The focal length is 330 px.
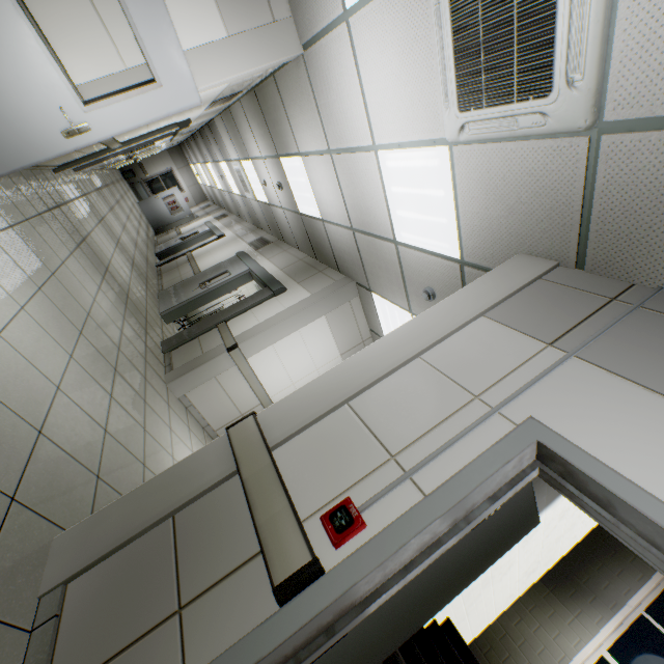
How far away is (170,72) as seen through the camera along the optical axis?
9.35 feet

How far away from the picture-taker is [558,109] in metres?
1.69

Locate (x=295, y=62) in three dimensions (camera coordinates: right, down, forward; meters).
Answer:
(-0.41, -3.02, 3.72)

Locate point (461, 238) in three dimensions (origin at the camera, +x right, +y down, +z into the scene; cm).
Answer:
(112, -81, 287)

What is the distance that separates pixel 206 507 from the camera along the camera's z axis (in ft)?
5.16

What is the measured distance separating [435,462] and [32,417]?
2320 millimetres

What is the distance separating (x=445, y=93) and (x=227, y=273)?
6517mm

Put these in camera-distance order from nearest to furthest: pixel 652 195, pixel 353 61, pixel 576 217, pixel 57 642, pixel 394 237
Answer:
1. pixel 57 642
2. pixel 652 195
3. pixel 576 217
4. pixel 353 61
5. pixel 394 237

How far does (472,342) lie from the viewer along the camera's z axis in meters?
1.88

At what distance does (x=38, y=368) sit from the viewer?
90.8 inches

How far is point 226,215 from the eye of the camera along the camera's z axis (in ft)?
45.3

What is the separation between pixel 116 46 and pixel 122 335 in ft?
9.77

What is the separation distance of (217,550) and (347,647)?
631mm

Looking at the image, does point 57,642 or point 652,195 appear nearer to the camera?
point 57,642

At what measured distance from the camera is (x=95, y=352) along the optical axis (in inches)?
129

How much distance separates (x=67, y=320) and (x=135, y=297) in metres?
3.04

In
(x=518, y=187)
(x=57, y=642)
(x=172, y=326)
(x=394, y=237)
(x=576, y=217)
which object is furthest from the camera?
(x=172, y=326)

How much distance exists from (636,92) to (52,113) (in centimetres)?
381

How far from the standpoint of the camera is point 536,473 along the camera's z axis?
54.4 inches

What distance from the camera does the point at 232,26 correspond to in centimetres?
318

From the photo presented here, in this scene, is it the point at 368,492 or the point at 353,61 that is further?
the point at 353,61

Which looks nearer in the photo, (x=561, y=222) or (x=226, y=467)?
(x=226, y=467)

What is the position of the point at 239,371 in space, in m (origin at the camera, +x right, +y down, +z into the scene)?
(-1.48, 0.63, 5.28)
